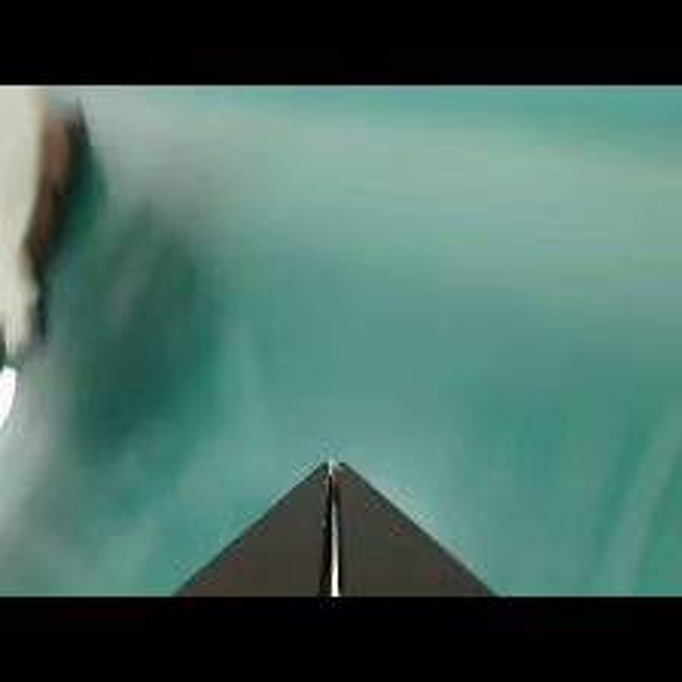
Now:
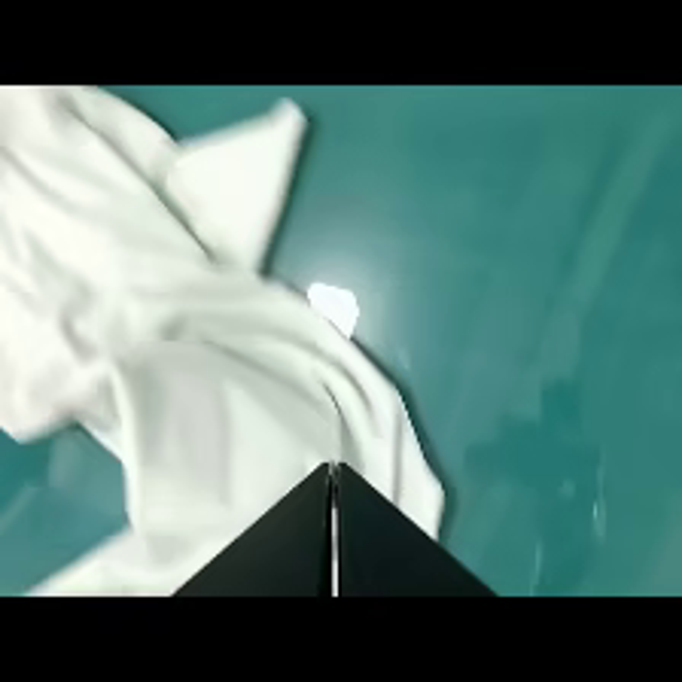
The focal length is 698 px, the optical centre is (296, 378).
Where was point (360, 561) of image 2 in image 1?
on the gripper
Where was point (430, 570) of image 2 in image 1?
on the gripper
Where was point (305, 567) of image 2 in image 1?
on the gripper
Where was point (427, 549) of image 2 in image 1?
on the gripper
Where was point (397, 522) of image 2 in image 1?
on the gripper
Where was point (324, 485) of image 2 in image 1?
on the gripper
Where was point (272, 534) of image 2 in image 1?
on the gripper
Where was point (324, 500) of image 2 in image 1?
on the gripper
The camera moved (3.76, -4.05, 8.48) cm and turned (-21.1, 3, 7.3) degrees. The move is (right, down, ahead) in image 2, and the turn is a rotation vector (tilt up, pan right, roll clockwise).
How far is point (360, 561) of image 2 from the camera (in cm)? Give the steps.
In image 1: it moves with the camera, so can't triangulate
Estimated depth ≈ 11.7 cm
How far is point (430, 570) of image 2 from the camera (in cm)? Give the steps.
In image 1: it moves with the camera, so can't triangulate
Estimated depth ≈ 11.0 cm
